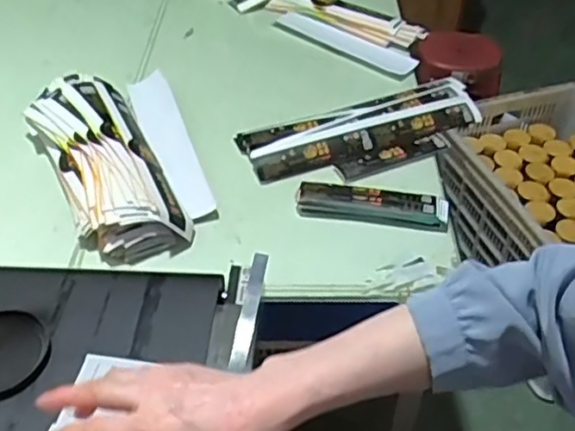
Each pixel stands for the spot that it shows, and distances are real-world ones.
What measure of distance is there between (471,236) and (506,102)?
1.089ft

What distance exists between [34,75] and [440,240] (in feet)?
2.646

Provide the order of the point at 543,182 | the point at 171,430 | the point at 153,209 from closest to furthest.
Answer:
the point at 171,430, the point at 153,209, the point at 543,182

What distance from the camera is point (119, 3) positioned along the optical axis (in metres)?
1.234

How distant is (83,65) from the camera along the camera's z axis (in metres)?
1.176

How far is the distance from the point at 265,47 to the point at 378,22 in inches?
8.57

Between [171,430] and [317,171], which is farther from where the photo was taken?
[317,171]

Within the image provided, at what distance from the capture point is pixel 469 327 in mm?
466

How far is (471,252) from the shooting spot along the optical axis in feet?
4.808

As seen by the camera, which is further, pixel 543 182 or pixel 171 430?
pixel 543 182

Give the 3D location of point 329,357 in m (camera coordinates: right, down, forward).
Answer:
(0.032, 0.106, 0.478)

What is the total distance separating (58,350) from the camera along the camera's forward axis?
60.2 cm

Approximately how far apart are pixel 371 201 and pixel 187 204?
0.248m

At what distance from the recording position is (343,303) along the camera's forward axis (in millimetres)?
774

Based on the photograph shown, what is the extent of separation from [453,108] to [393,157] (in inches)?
6.07

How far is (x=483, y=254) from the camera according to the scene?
4.611 ft

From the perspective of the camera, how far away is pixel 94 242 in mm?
806

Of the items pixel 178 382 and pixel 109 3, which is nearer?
pixel 178 382

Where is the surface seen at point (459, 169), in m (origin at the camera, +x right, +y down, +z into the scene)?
(0.365, -0.098, 1.348)

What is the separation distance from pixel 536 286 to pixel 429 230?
38.1cm

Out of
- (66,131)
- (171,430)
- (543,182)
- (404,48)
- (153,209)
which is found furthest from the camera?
(543,182)

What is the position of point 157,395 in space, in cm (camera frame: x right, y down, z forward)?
(-9.4, 13.1, 47.3)

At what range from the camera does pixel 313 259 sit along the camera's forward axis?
32.29 inches
